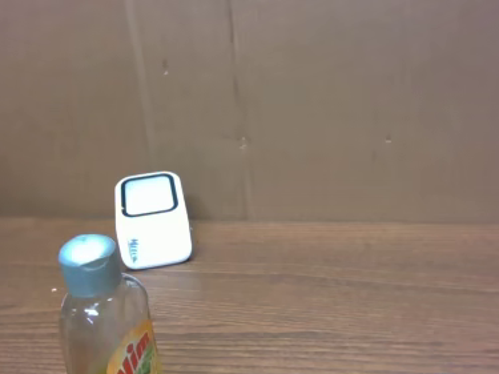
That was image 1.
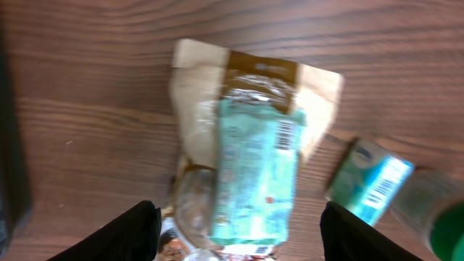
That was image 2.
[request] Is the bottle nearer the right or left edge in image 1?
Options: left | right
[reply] left
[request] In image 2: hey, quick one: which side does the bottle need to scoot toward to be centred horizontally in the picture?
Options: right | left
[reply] left
